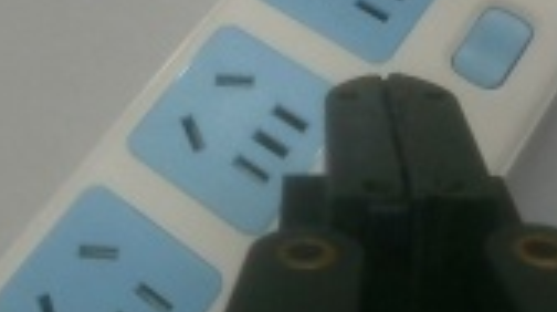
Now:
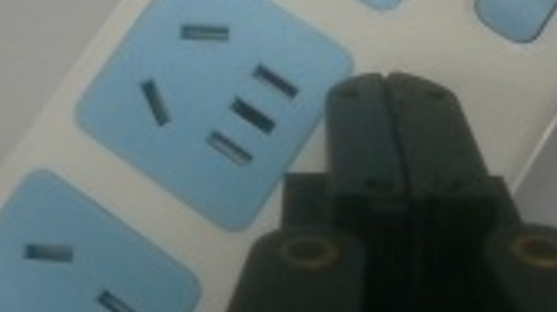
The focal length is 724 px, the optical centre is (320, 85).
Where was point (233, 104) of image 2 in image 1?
[255, 135]
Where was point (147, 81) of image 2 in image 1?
[187, 117]
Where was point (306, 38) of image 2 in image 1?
[316, 84]
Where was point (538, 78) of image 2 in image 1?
[503, 115]
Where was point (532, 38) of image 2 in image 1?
[497, 84]
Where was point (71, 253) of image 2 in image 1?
[116, 253]
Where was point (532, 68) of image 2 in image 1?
[497, 108]
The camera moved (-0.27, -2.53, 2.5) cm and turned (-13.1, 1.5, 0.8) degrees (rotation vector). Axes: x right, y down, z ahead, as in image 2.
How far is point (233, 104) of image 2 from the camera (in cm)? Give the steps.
Same point in image 1: (255, 135)
Lens distortion: small
Corrected for the turn = (255, 135) rotated by (13.1, -1.5, -0.8) degrees = (235, -31)
Parallax in y = -31 - 104 = -135 px
Pixels from centre = -31 - 85 = -116 px
Depth = (focal length * move down - pixels from centre * move ahead) / parallax = (724 * (-2.53) - (-116) * 2.5) / (-135) = (-1831.72 - (-290)) / (-135) = -1541.72 / (-135) = 11.4 cm
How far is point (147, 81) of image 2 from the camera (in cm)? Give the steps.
Same point in image 1: (187, 117)
Lens distortion: small
Corrected for the turn = (187, 117) rotated by (13.1, -1.5, -0.8) degrees = (164, -48)
Parallax in y = -48 - 81 = -129 px
Pixels from centre = -48 - 85 = -133 px
Depth = (focal length * move down - pixels from centre * move ahead) / parallax = (724 * (-2.53) - (-133) * 2.5) / (-129) = (-1831.72 - (-332.5)) / (-129) = -1499.22 / (-129) = 11.6 cm
